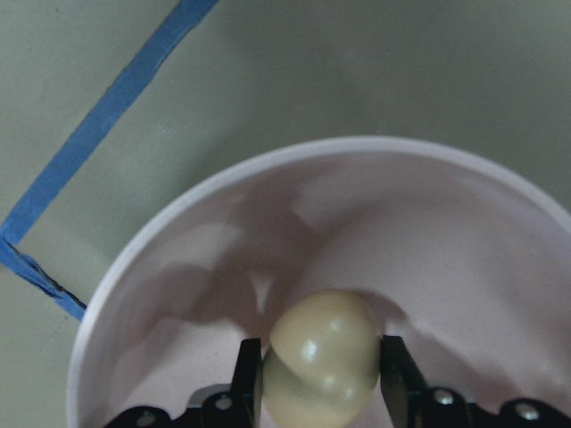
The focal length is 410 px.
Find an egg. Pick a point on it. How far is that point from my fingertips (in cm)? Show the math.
Where the fingertips would meet: pixel (319, 363), depth ≈ 16.0 cm
Egg: pixel (322, 357), depth ≈ 14.0 cm
Ahead = object depth - fingertip depth = 14.0 - 16.0 = -2.0 cm
Right of the fingertips ≈ -0.1 cm
Down from the fingertips ≈ -1.0 cm
Straight-line distance = sqrt(ahead^2 + right^2 + down^2) = sqrt((-2.0)^2 + (-0.1)^2 + (-1.0)^2) = 2.2 cm
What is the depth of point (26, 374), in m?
0.177
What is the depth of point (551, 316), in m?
0.125
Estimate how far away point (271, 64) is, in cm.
15.7
